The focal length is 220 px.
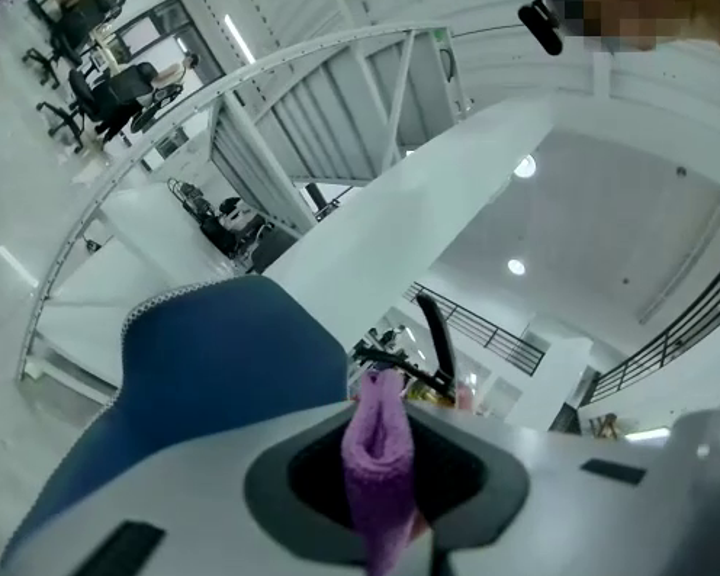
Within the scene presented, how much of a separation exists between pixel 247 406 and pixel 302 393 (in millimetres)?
103

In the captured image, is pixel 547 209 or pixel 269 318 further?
pixel 547 209

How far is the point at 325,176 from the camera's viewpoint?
133.6 centimetres

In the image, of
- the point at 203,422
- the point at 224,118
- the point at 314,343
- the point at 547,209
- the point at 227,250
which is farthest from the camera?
the point at 547,209

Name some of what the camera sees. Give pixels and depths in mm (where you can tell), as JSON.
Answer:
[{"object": "cloth", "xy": [382, 475]}, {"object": "chair", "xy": [212, 373], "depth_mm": 307}]

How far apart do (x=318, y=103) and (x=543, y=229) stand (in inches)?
215.63

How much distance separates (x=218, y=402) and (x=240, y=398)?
3.7 cm

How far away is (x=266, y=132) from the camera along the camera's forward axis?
1442 millimetres

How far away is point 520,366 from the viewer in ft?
14.95

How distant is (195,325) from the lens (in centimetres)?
29.8

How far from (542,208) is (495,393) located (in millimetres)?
4576

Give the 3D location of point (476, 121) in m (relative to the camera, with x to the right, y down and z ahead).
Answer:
(0.470, -0.706, 0.710)

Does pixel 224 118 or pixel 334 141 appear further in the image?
pixel 334 141

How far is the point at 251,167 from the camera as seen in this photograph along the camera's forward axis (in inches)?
31.70

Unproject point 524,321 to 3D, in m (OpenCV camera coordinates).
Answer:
(4.715, 0.954, 5.250)

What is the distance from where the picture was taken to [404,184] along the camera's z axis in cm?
55.4

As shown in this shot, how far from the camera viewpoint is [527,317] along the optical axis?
530.9 centimetres

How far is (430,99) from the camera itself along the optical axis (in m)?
0.83
